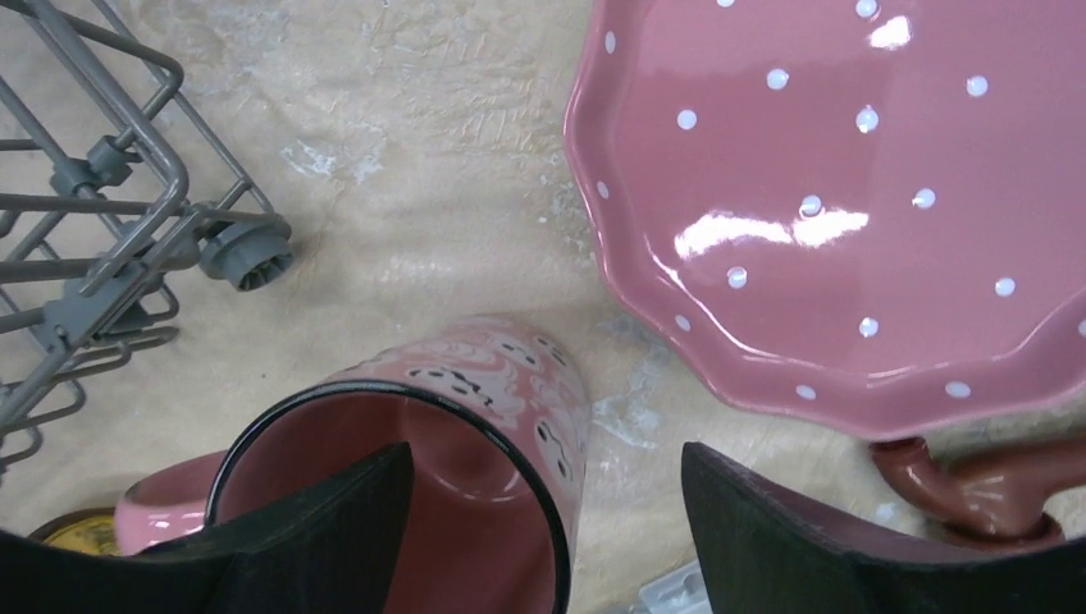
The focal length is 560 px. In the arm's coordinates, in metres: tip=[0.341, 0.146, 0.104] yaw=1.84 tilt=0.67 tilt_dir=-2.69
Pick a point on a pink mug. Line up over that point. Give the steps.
Pink mug: pixel (469, 393)
Where the gripper would land: (544, 450)
Offset right in the image: about -0.015 m
Offset up in the image: about 0.019 m
Image right, in the arm's axes = (cos(yaw), sin(yaw)) = (cos(1.84), sin(1.84)) = (-0.266, 0.964)
Image up, in the arm's axes = (-sin(yaw), cos(yaw)) = (-0.964, -0.266)
Move = offset right * image right + offset up * image up = -0.015 * (-0.266, 0.964) + 0.019 * (-0.964, -0.266) = (-0.014, -0.020) m
Target = tip + move = (0.341, 0.146) + (-0.014, -0.020) = (0.327, 0.126) m
Distance to move = sqrt((-0.014)^2 + (-0.020)^2) = 0.024 m
Lined up to begin with (within 0.02 m)? 0.024 >= 0.02, so no
